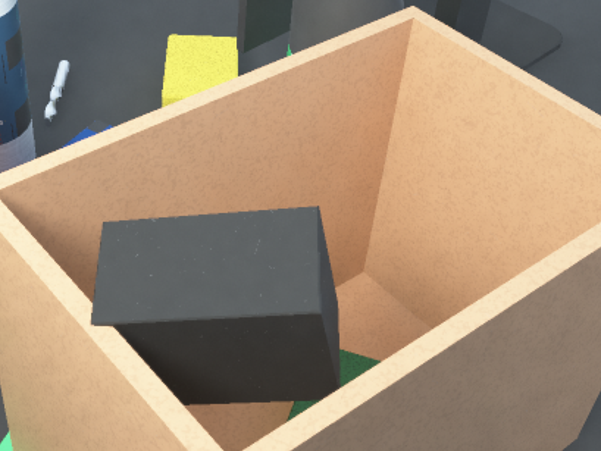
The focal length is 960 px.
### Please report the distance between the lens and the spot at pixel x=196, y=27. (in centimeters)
97.8 cm or so.

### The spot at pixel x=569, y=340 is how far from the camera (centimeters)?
Looks like 50.2 cm.

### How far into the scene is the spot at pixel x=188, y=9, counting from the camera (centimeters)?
It's roughly 100.2 cm from the lens.

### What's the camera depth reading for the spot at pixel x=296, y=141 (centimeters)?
Depth: 57.8 cm.

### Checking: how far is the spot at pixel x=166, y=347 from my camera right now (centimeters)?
Roughly 40.2 cm.

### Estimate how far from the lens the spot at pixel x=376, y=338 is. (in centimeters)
Close to 68.4 cm.

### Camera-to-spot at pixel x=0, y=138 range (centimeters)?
The camera is 74.4 cm from the spot at pixel x=0, y=138.

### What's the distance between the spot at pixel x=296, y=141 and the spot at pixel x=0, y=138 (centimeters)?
Close to 28.7 cm.

